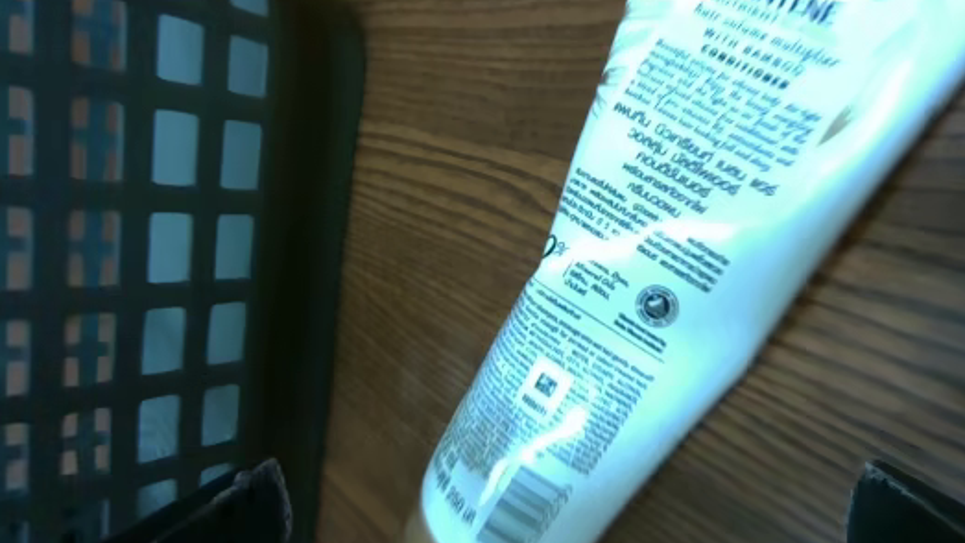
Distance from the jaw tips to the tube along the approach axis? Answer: 0.043 m
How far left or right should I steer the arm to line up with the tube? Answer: 0.042 m to the right
